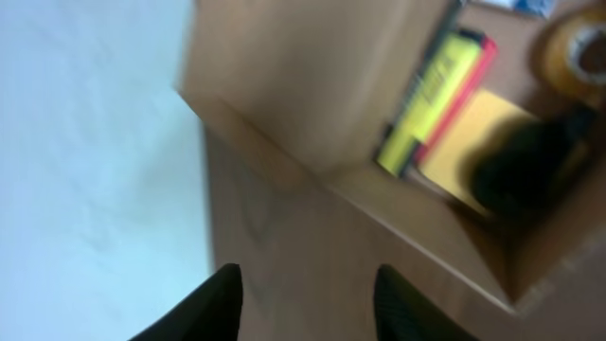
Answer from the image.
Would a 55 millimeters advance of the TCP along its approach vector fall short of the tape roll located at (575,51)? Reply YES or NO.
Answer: YES
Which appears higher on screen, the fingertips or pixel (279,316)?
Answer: the fingertips
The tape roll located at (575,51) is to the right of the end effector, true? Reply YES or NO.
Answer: YES
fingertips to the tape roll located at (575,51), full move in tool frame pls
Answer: right by 171 millimeters, up by 55 millimeters, forward by 136 millimeters
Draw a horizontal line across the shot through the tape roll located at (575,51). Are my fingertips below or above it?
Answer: below
